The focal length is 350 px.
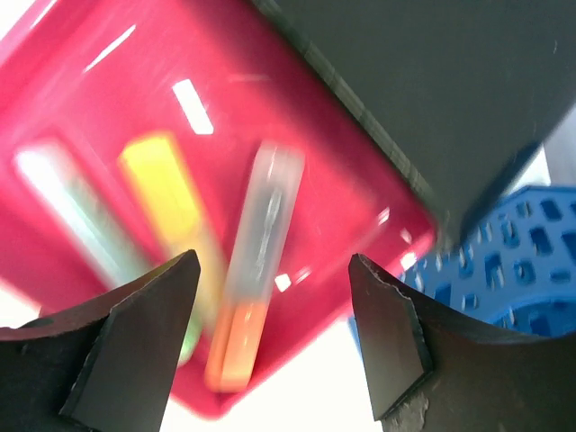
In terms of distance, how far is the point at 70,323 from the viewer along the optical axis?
2.89 inches

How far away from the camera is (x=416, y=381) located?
74 mm

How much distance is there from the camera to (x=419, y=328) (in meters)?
0.07

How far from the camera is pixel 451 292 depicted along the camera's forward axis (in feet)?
0.91

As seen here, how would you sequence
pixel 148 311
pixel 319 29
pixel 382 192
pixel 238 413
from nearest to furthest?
1. pixel 148 311
2. pixel 319 29
3. pixel 382 192
4. pixel 238 413

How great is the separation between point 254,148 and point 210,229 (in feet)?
0.15

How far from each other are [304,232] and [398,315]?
10.0 cm

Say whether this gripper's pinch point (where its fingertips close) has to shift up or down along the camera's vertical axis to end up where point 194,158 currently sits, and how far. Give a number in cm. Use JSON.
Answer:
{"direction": "up", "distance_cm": 4.6}

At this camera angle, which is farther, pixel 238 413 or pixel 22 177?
pixel 238 413

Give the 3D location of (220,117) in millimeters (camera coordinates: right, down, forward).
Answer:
(-31, -48, 162)

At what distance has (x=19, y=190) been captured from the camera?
0.16m

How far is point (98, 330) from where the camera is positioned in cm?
7.3

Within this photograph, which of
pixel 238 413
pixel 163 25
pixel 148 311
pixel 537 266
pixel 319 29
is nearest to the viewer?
pixel 148 311

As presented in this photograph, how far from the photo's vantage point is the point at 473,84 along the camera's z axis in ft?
0.46

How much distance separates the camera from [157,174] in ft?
0.51

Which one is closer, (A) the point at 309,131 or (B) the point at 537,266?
(A) the point at 309,131

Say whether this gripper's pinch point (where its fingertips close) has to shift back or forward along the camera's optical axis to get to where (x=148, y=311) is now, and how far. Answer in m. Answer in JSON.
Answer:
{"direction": "back", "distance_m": 0.052}

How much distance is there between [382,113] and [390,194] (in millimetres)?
55

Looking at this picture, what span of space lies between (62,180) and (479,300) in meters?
0.27

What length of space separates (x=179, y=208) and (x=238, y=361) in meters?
0.08

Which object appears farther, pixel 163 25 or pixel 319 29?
pixel 163 25

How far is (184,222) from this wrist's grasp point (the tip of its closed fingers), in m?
0.05

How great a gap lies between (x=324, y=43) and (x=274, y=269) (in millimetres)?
101

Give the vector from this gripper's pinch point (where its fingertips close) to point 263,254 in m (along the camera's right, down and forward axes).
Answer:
(-0.006, -0.001, 0.019)

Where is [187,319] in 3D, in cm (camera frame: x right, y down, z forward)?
(-3.8, 3.7, 13.4)

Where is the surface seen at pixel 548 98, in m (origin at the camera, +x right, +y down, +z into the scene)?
(0.114, -0.054, 0.153)

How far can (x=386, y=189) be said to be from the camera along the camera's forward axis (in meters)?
0.18
